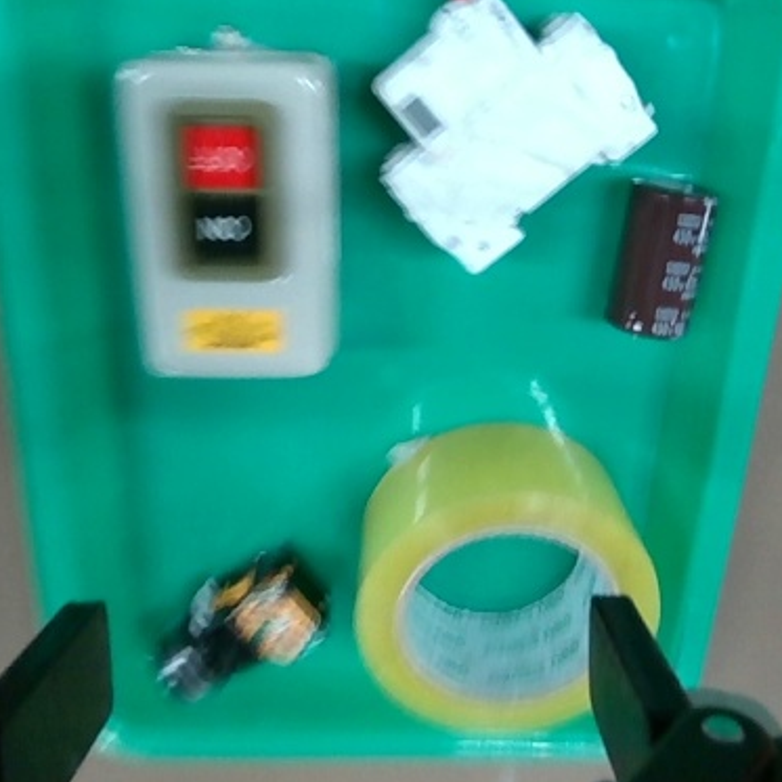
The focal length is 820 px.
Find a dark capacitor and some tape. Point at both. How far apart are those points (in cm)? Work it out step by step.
Dark capacitor: pixel (671, 219), depth ≈ 26.7 cm
Tape: pixel (470, 669), depth ≈ 32.2 cm
Difference across the image ≈ 18.4 cm
Depth difference = 32.2 − 26.7 = 5.5 cm
Total distance = √(difference across the image² + depth difference²) = √(18.4² + 5.5²) = 19.2 cm
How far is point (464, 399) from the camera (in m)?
0.316
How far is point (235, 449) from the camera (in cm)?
32.0
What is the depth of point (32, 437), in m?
0.285
